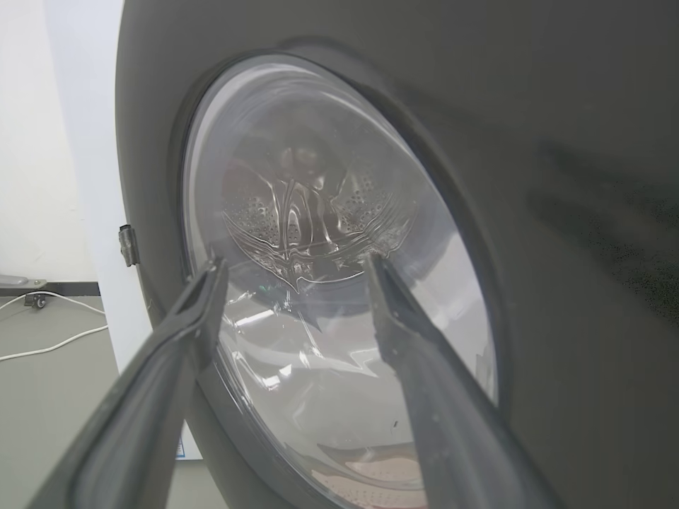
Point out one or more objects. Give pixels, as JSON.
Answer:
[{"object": "door", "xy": [559, 105]}]

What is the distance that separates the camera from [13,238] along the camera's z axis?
0.921 m

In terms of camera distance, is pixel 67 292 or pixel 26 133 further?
pixel 67 292

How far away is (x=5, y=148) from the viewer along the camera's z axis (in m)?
0.805

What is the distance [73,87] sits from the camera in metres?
0.316

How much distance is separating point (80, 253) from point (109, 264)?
0.762 metres

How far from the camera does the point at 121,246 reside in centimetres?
37.6

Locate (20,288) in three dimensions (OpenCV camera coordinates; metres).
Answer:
(-0.987, 0.109, 0.962)

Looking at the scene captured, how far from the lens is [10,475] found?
53.8 centimetres

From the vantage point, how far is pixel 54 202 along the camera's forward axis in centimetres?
89.3

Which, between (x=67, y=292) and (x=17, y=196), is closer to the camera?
(x=17, y=196)

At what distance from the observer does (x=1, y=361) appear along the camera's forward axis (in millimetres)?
763

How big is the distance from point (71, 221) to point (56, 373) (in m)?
0.432

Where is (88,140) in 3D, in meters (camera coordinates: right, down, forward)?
(-0.269, -0.123, 0.340)

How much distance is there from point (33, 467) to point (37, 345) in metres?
0.392

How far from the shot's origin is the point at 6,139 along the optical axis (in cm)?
79.6

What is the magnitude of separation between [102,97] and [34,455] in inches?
26.68
